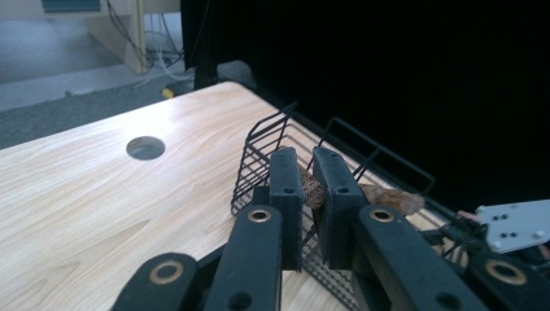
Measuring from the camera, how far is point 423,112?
102.5 centimetres

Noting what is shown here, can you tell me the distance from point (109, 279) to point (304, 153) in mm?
311

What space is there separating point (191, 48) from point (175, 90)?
10.43 inches

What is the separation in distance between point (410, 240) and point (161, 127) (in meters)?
0.424

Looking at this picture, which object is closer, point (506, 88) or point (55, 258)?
point (55, 258)

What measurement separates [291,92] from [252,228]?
54.91 inches

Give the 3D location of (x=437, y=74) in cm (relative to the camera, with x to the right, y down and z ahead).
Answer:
(55.3, -27.6, 95.4)

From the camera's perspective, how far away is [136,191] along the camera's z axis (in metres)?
0.336

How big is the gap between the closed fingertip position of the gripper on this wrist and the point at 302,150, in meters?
0.359

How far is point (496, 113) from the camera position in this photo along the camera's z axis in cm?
88.9

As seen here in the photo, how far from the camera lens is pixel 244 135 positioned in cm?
46.4

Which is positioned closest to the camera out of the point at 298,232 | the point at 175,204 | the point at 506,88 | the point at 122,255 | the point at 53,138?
the point at 298,232

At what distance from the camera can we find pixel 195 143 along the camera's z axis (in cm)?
42.2

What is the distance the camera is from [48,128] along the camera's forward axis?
113.6 cm

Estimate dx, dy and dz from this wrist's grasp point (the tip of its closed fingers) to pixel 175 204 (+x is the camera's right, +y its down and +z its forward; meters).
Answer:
(-0.129, 0.051, 0.223)

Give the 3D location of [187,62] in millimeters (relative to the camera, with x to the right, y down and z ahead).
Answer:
(-455, -477, 1446)

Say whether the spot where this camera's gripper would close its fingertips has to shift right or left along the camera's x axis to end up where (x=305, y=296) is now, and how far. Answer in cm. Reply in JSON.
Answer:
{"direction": "right", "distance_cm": 2.2}

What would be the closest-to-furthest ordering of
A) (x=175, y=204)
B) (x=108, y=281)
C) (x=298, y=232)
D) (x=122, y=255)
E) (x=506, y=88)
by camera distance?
(x=298, y=232) < (x=108, y=281) < (x=122, y=255) < (x=175, y=204) < (x=506, y=88)

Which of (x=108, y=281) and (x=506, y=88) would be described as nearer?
(x=108, y=281)

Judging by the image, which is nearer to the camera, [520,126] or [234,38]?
[520,126]

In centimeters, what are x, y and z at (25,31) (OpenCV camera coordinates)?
(-142.4, -70.4, 159.1)

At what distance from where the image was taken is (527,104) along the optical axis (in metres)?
0.833

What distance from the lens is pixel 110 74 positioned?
1509mm

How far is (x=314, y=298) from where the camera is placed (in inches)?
11.58

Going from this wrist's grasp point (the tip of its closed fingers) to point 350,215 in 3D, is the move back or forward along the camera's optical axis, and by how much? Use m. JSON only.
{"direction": "back", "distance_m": 0.035}

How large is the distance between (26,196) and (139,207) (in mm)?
113

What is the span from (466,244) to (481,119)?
0.784 meters
